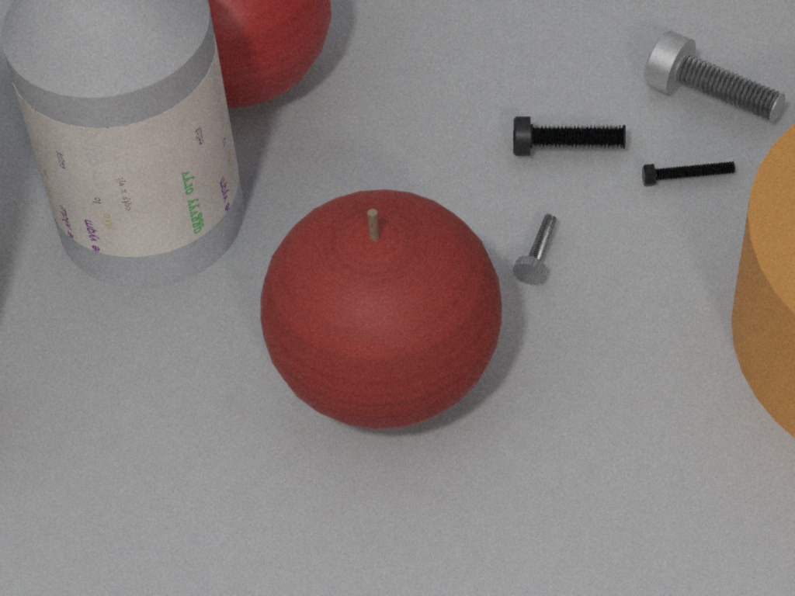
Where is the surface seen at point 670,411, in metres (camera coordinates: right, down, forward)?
(0.077, 0.032, 0.514)

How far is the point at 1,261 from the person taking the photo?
56.0cm

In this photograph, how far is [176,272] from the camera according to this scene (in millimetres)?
547

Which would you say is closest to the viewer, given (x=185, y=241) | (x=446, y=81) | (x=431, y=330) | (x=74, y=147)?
(x=431, y=330)

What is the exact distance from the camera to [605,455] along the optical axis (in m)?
0.51

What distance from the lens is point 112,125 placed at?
495 millimetres

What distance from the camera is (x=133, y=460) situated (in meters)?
0.51

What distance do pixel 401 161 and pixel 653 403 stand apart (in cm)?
11.9

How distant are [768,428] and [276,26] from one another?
0.19m

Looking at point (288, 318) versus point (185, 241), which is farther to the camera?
point (185, 241)

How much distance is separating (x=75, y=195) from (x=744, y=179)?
20.4cm

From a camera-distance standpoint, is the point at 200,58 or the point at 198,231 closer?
the point at 200,58

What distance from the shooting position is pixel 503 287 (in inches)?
21.41

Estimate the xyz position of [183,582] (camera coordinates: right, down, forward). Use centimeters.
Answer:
(-5.7, 7.6, 48.7)

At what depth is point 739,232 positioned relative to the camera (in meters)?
0.55

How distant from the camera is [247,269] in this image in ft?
1.81

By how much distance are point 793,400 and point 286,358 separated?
0.14m
